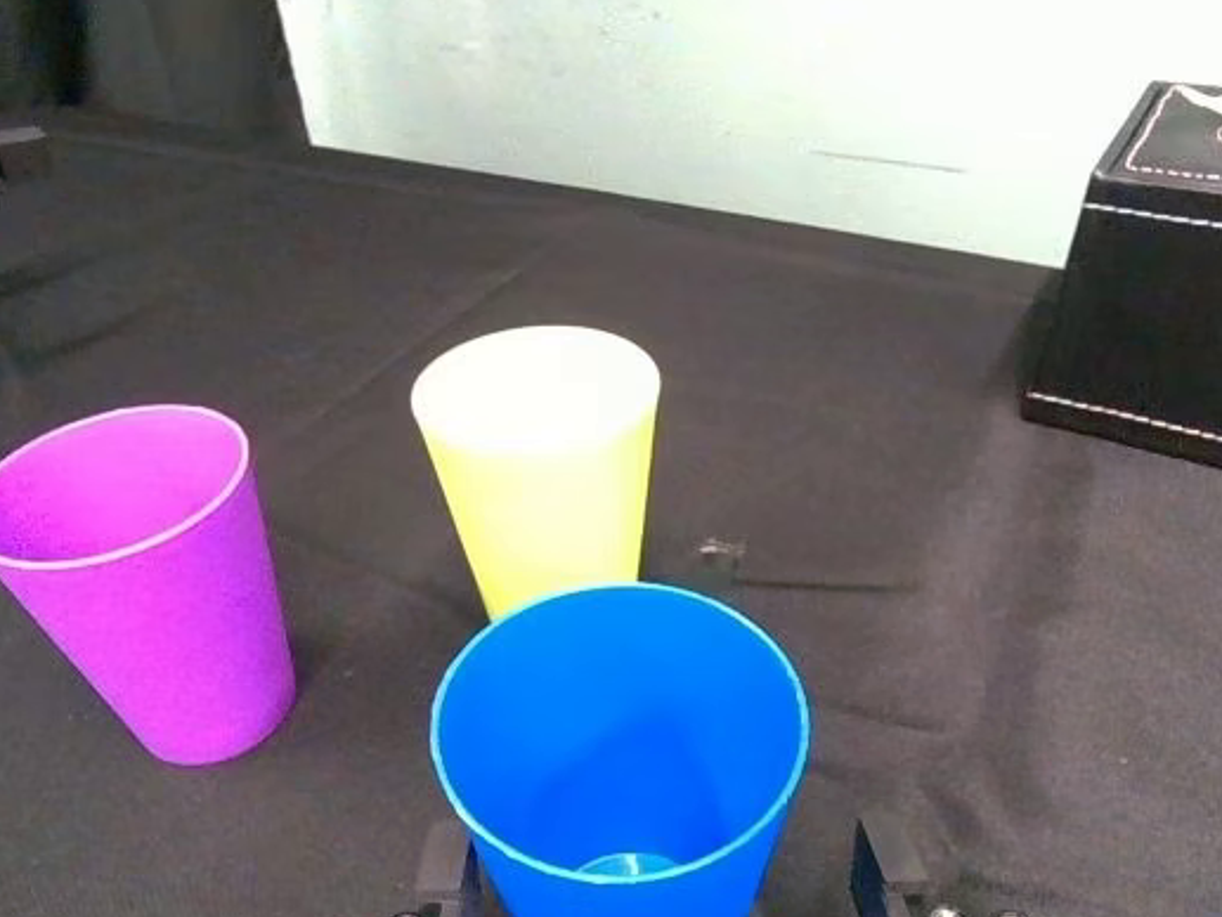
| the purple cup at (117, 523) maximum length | 3.7 in |
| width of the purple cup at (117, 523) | 2.2 in |
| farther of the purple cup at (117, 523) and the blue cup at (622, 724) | The purple cup |
